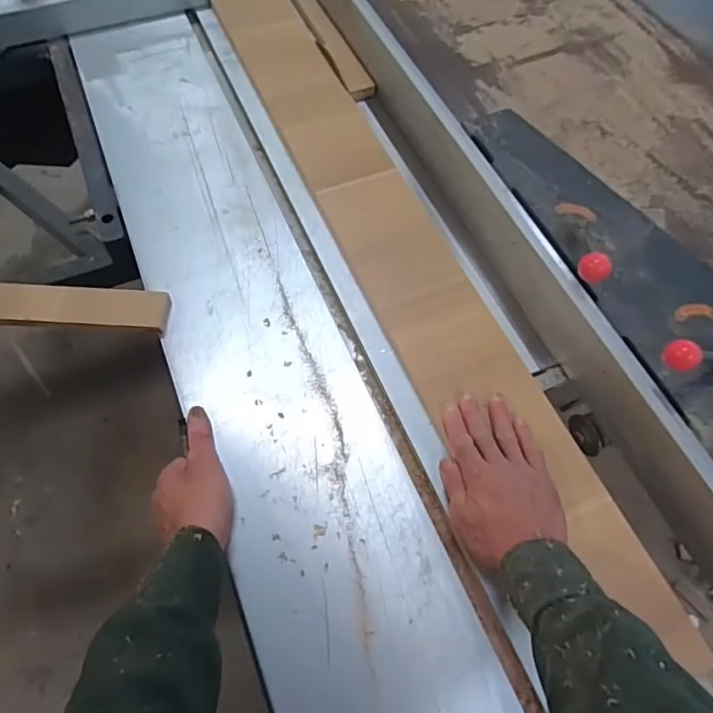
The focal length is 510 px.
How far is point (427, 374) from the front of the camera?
1.976ft

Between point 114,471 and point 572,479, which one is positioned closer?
point 572,479

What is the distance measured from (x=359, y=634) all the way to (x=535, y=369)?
352mm

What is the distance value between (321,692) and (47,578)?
1.165 m

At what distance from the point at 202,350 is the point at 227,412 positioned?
0.086 m

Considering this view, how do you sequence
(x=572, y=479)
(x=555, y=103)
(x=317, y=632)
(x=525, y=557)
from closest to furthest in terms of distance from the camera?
1. (x=525, y=557)
2. (x=317, y=632)
3. (x=572, y=479)
4. (x=555, y=103)

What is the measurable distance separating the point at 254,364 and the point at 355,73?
534mm

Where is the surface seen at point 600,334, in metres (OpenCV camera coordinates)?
(0.261, -0.024, 0.567)

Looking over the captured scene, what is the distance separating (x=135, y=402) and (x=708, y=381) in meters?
1.334

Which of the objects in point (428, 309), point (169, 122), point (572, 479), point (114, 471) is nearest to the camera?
point (572, 479)

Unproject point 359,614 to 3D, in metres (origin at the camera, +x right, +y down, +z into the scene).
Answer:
(0.001, 0.249, 0.506)

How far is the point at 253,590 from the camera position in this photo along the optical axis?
506mm

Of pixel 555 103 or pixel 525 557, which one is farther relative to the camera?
pixel 555 103

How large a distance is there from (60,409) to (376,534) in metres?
1.273

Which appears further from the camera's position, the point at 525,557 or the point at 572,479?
the point at 572,479

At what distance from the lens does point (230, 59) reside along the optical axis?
870 millimetres

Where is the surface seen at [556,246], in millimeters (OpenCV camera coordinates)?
(248, -137, 650)

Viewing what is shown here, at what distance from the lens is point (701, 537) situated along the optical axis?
0.531m

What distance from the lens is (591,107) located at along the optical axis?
34.20 inches

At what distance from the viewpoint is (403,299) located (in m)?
0.661

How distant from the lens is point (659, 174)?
31.76 inches

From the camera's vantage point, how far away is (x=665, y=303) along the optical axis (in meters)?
0.625

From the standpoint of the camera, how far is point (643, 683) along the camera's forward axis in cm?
32.9
